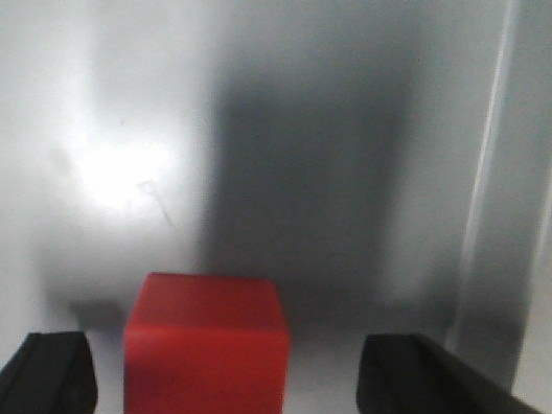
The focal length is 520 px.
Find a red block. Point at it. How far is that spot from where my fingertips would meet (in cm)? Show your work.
Where the fingertips would meet: pixel (217, 363), depth ≈ 12.0 cm
Red block: pixel (207, 339), depth ≈ 10.4 cm
Forward = object depth - fingertip depth = 10.4 - 12.0 = -1.6 cm
Right of the fingertips ≈ -0.2 cm
Down from the fingertips ≈ -0.9 cm
Distance = sqrt(forward^2 + right^2 + down^2) = sqrt((-1.6)^2 + (-0.2)^2 + (-0.9)^2) = 1.8 cm
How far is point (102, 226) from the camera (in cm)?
13.5
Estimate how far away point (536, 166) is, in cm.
12.5
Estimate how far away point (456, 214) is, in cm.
12.9
